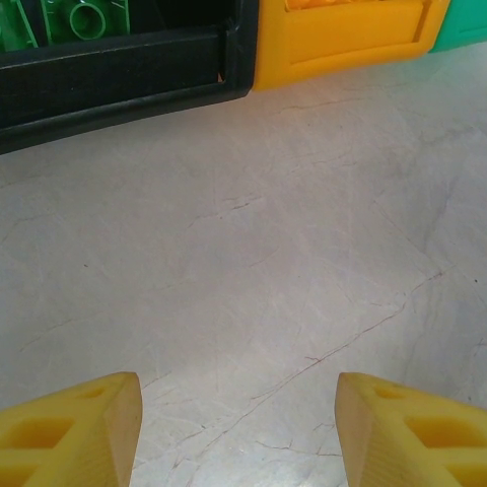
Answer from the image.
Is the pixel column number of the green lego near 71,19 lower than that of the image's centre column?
yes
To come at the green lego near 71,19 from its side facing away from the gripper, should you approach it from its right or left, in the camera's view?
left
